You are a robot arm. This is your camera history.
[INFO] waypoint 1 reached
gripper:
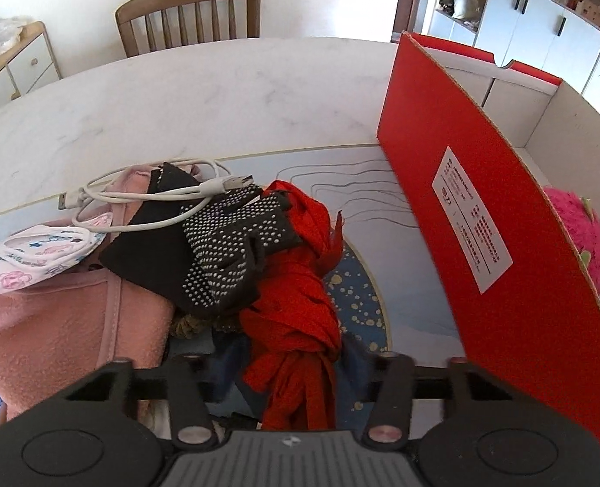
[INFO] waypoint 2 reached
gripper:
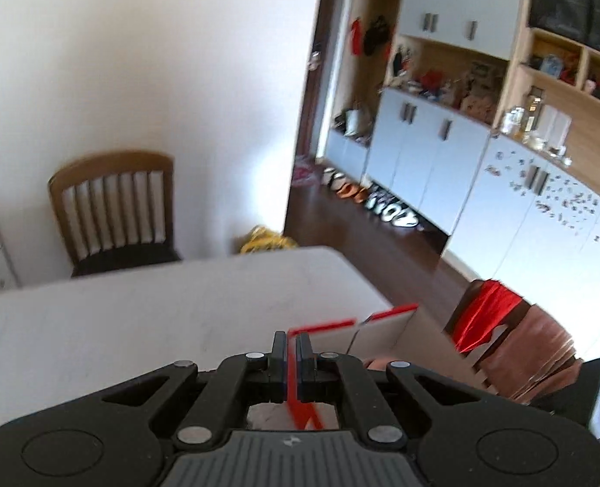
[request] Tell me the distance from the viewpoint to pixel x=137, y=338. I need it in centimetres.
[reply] Roughly 43.6 cm.
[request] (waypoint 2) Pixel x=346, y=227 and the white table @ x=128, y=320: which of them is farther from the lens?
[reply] Looks like pixel x=346, y=227.
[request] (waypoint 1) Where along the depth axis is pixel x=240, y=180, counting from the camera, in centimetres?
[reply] Pixel x=240, y=180 sits about 17.1 cm away.
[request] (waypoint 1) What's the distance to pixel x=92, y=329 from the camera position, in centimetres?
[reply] Maybe 14.3 cm.
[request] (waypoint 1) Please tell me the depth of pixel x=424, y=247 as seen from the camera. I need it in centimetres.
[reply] Estimated at 21.9 cm.
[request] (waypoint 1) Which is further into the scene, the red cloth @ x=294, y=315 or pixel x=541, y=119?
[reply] Pixel x=541, y=119 is deeper.
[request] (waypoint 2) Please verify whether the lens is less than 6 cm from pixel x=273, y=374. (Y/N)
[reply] N.
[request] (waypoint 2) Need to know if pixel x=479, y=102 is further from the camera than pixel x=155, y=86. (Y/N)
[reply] Y.
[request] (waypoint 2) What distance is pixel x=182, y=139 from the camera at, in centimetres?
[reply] 109.6 cm.
